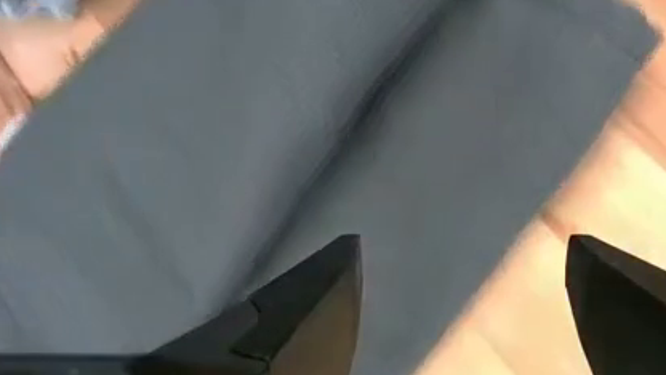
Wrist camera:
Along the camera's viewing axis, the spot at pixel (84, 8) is 29.8 cm out.
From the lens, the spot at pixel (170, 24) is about 26.1 cm away.
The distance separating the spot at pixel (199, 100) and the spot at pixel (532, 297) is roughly 16.4 cm.
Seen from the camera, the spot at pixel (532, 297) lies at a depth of 17.9 cm.
